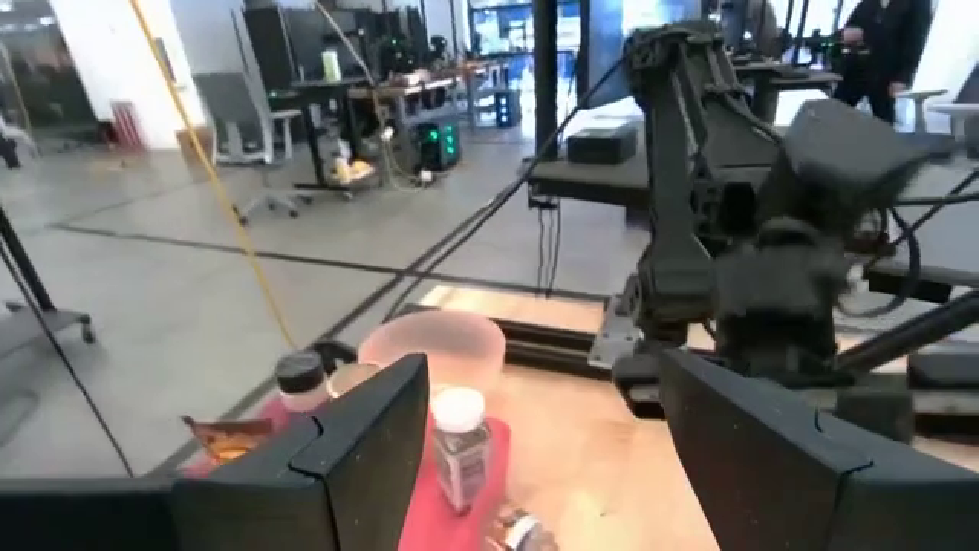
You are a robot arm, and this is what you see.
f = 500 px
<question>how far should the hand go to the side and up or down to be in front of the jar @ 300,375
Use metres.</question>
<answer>Depth aside, aligning with the jar @ 300,375 needs a move of 0.194 m to the left and 0.189 m down.</answer>
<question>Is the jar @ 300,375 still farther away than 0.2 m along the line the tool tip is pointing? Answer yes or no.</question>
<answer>Yes.</answer>
